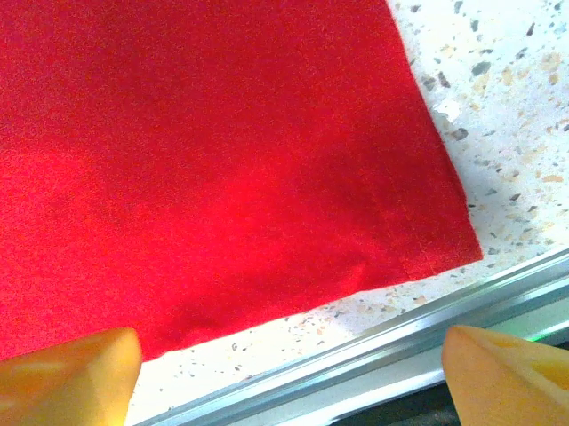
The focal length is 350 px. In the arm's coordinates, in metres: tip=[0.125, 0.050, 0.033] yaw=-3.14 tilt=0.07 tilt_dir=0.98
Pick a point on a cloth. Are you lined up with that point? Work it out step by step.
Cloth: pixel (224, 168)
Going straight down, the gripper lands at: (293, 290)
Offset right in the image ≈ -0.019 m
Offset up in the image ≈ 0.040 m
Image right, in the arm's axes = (cos(yaw), sin(yaw)) = (cos(-3.14), sin(-3.14)) = (-1.000, -0.002)
Image up, in the arm's axes = (-sin(yaw), cos(yaw)) = (0.002, -1.000)
Move = offset right × image right + offset up × image up = -0.019 × (-1.000, -0.002) + 0.040 × (0.002, -1.000) = (0.019, -0.040) m
New position = tip + move = (0.125, 0.050) + (0.019, -0.040) = (0.144, 0.010) m
Distance to move = √(0.019² + (-0.040)²) = 0.044 m
Lined up (within 0.02 m)? 0.044 ≥ 0.02, so no
